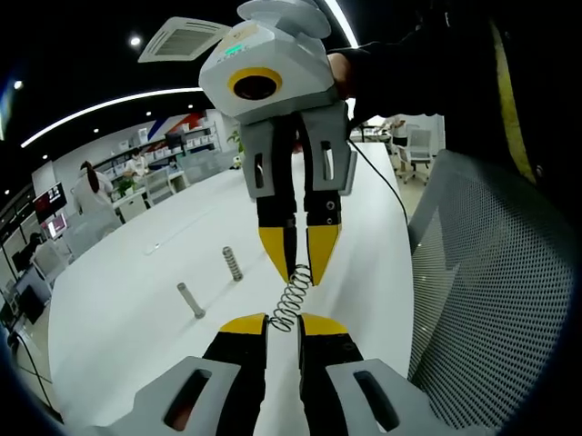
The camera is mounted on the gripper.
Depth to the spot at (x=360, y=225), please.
36.6 centimeters

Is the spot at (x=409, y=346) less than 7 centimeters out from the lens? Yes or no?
No

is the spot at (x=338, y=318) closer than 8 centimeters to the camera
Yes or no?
No

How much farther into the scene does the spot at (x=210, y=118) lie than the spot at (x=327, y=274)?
531.9 centimeters

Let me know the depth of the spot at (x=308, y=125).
11.9 centimeters

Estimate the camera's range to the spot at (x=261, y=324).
9.1 centimeters

